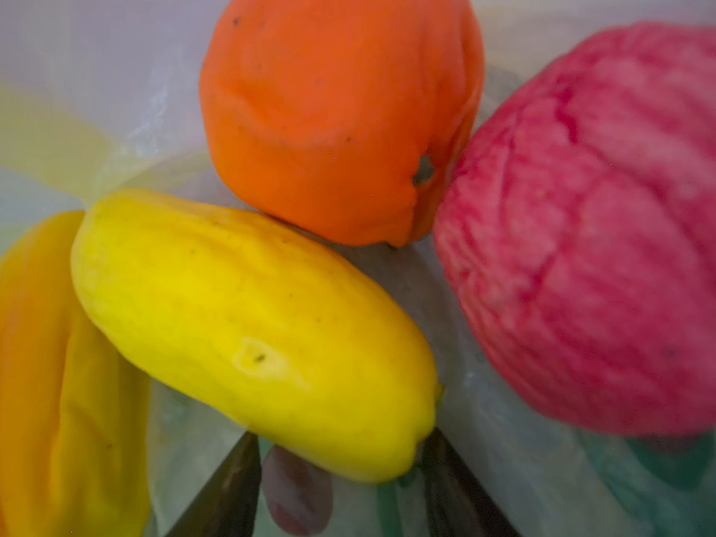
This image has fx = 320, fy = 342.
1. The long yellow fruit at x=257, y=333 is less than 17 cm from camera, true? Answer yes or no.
yes
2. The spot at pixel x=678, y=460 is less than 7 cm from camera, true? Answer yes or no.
no
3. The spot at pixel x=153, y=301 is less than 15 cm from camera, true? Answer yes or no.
yes
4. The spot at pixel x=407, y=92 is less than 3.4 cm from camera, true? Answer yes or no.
no
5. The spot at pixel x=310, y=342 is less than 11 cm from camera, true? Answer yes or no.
yes
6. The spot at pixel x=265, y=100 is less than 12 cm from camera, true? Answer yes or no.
yes
